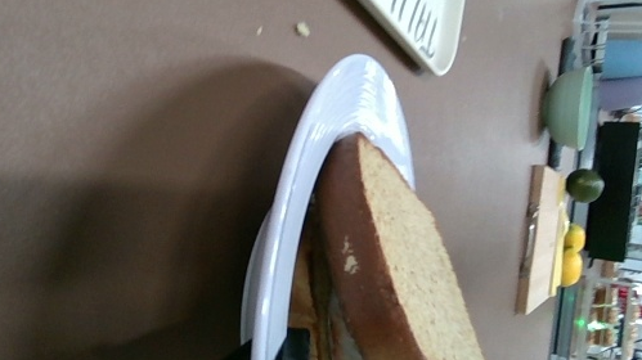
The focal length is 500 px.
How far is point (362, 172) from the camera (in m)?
0.183
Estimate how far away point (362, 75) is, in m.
0.200
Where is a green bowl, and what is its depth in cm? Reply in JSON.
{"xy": [566, 106], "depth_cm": 76.0}
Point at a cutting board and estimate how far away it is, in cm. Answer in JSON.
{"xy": [541, 270], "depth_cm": 84.6}
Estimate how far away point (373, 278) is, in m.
0.162
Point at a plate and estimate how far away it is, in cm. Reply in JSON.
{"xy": [355, 99], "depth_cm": 20.0}
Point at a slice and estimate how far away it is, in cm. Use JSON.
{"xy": [398, 292], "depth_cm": 16.1}
